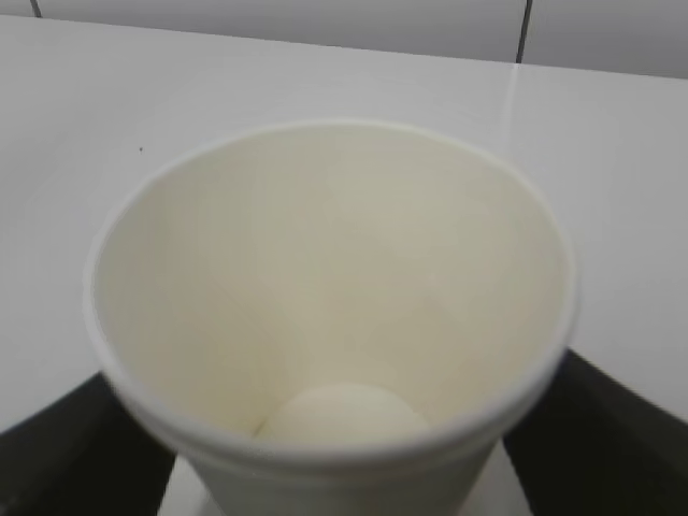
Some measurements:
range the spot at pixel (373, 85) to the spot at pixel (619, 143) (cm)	14.2
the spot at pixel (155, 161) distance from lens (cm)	26.7
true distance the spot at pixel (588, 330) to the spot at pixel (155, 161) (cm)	21.0
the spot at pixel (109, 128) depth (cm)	29.6
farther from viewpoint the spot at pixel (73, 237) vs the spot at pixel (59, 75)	spot at pixel (59, 75)
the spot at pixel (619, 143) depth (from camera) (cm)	26.3
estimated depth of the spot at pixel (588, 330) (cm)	17.6
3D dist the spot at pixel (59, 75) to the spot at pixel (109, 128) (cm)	9.6
